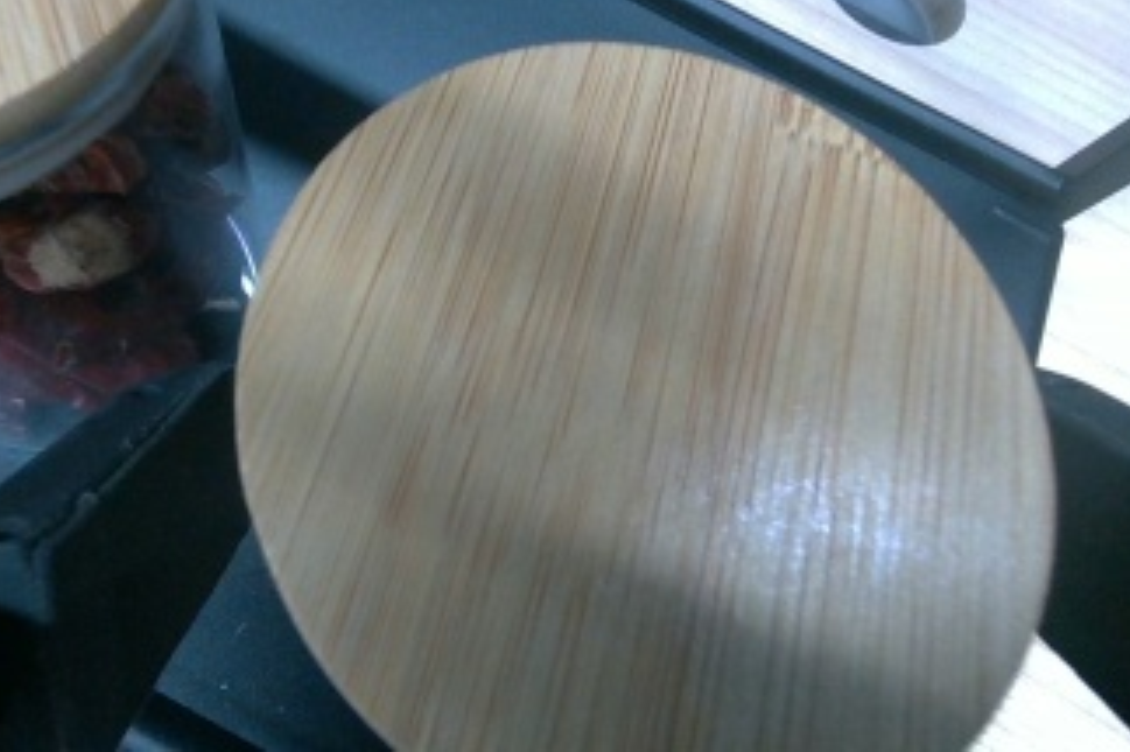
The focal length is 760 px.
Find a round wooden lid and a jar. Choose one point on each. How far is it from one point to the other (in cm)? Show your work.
Round wooden lid: at (645, 435), depth ~ 5.1 cm
Jar: at (15, 257), depth ~ 8.0 cm
Offset across the image ~ 6.4 cm
Depth offset = 8.0 - 5.1 = 2.9 cm
Distance = sqrt(offset across the image**2 + depth offset**2) = sqrt(6.4**2 + 2.9**2) = 7.0 cm
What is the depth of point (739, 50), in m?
0.199
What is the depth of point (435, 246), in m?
0.054
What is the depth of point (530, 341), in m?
0.053
